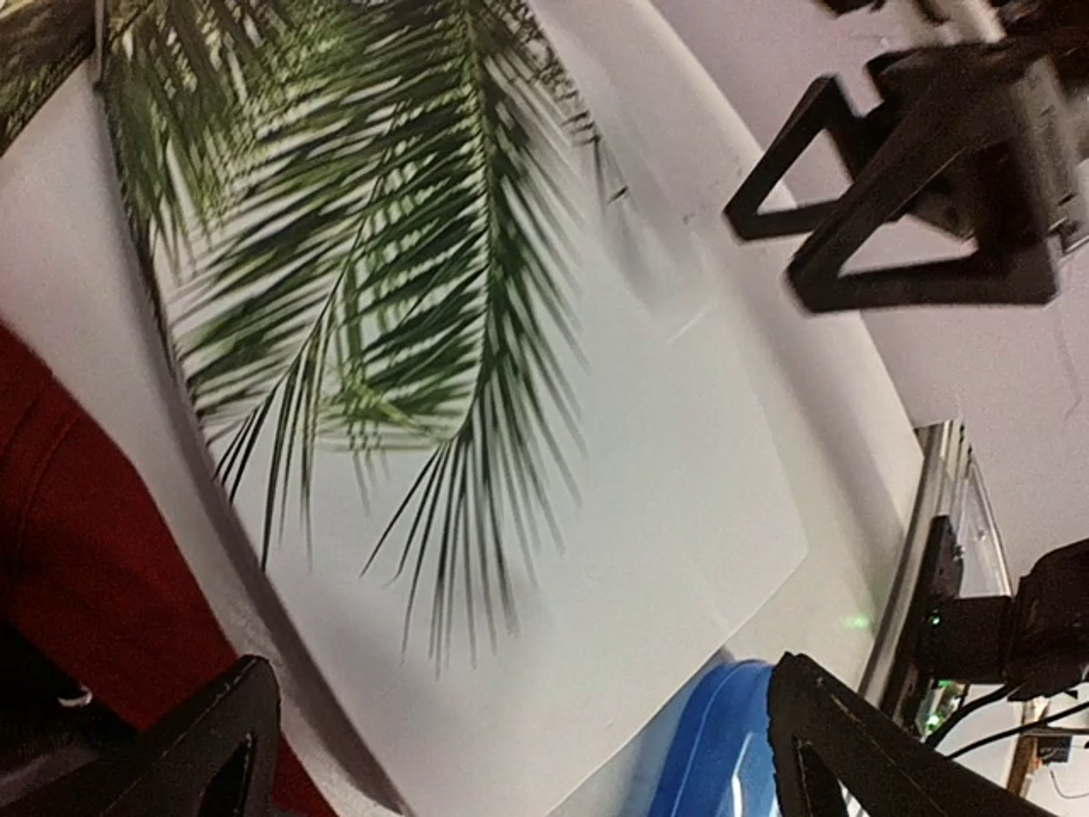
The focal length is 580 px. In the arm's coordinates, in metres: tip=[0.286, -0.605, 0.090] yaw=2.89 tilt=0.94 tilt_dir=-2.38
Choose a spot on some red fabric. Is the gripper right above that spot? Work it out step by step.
Red fabric: at (99, 591)
Going straight down, the gripper lands at: (435, 663)
Offset right in the image ≈ -0.076 m
Offset up in the image ≈ 0.010 m
Image right, in the arm's axes = (cos(yaw), sin(yaw)) = (cos(2.89), sin(2.89)) = (-0.969, 0.249)
Image up, in the arm's axes = (-sin(yaw), cos(yaw)) = (-0.249, -0.969)
Move = offset right × image right + offset up × image up = -0.076 × (-0.969, 0.249) + 0.010 × (-0.249, -0.969) = (0.071, -0.029) m
Goal = tip + move = (0.286, -0.605) + (0.071, -0.029) = (0.357, -0.634) m
Distance to move = √(0.071² + (-0.029)²) = 0.077 m
Lined up (within 0.02 m)? 0.077 ≥ 0.02, so no
